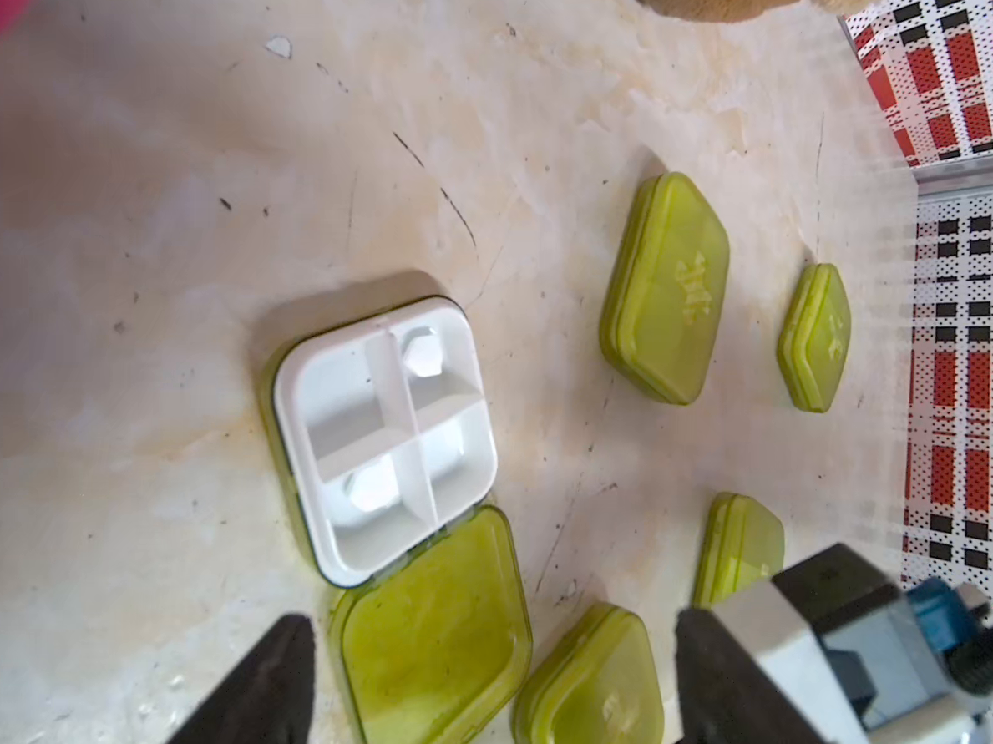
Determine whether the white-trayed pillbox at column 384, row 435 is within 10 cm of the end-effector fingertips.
yes

